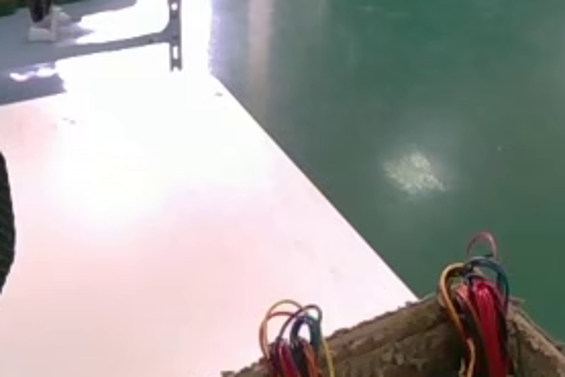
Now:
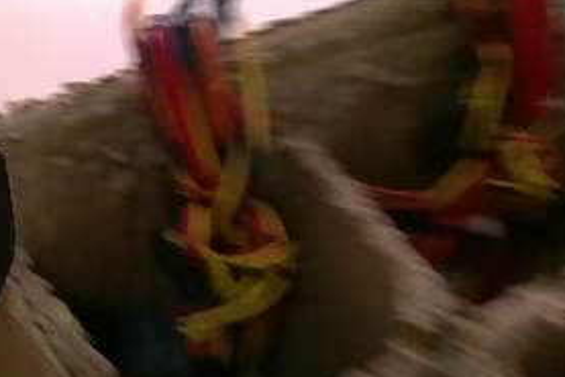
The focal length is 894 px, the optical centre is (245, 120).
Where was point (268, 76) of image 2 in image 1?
[335, 364]
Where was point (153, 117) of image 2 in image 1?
out of view
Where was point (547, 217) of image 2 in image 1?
out of view
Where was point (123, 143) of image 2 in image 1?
out of view
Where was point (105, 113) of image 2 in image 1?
out of view
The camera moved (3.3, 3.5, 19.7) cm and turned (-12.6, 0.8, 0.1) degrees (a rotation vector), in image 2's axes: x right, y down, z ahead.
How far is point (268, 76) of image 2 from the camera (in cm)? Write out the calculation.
Match in image 1: (335, 364)
Lens distortion: small
With the camera's turn undone = (335, 364) rotated by (12.6, -0.8, -0.1) degrees = (320, 161)
Shift in y = 161 - 76 = 85 px
Pixels from centre = 161 - 120 = 41 px
Depth = (focal length * move down - pixels from centre * move ahead) / shift = (894 * 3.5 - 41 * 19.7) / 85 = (3129 - 807.7) / 85 = 2321.3 / 85 = 27.3 cm
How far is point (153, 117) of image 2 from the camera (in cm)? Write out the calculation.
Match in image 1: out of view, so can't triangulate
Depth ≈ 24.3 cm
